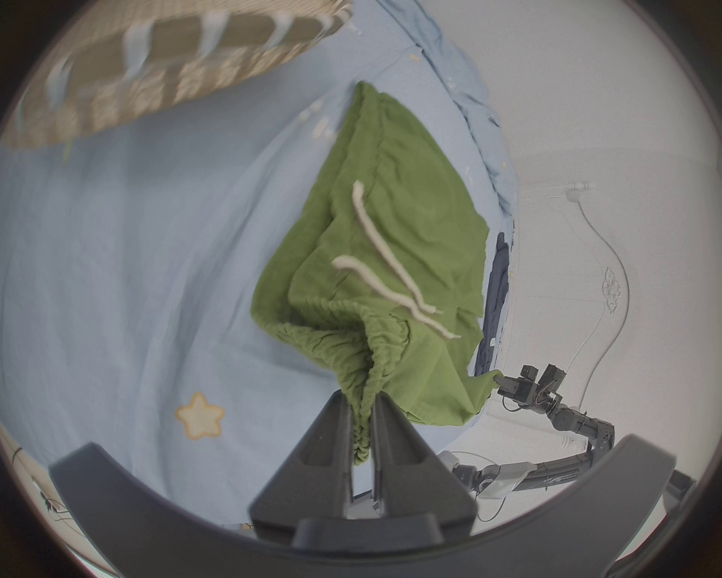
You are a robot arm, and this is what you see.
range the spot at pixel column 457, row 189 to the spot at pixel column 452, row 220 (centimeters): 8.1
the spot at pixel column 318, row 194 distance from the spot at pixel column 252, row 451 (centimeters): 21.3
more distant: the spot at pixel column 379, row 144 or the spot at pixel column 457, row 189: spot at pixel column 457, row 189
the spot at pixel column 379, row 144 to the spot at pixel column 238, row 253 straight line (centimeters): 16.0
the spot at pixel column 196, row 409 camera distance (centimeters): 9.2
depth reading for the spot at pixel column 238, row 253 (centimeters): 11.1
